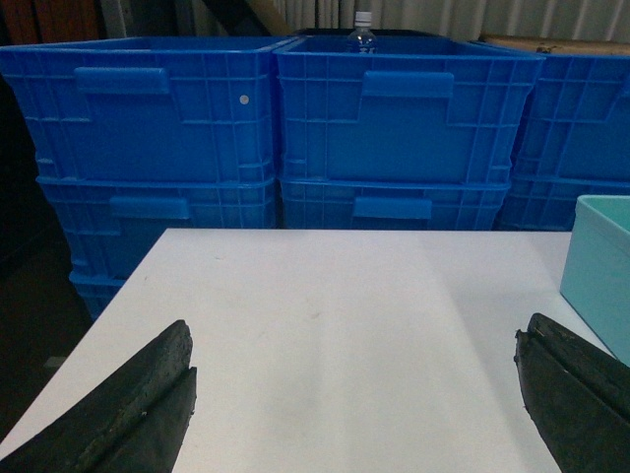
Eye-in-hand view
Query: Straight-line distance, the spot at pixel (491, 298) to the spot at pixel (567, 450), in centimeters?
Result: 34.7 centimeters.
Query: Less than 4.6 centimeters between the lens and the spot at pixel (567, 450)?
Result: No.
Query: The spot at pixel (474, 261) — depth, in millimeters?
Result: 467 millimeters.
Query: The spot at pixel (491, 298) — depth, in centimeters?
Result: 40.9 centimeters.
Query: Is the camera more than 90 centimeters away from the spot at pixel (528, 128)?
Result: No.
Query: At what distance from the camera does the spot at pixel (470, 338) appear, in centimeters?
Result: 35.8 centimeters.
